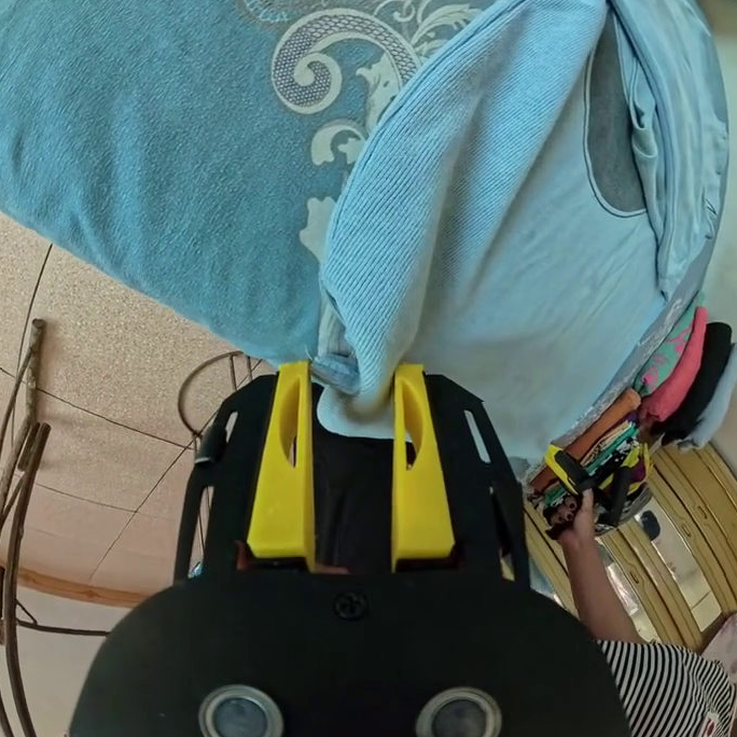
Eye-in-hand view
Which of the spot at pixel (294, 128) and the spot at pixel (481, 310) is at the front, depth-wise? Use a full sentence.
From the camera's viewpoint, the closer of the spot at pixel (294, 128) and the spot at pixel (481, 310) is the spot at pixel (294, 128).
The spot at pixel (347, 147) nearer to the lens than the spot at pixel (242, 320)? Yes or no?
Yes.
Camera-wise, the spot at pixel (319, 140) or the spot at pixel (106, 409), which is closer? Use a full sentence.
Between the spot at pixel (106, 409) and the spot at pixel (319, 140), the nearer to the camera turns out to be the spot at pixel (319, 140).
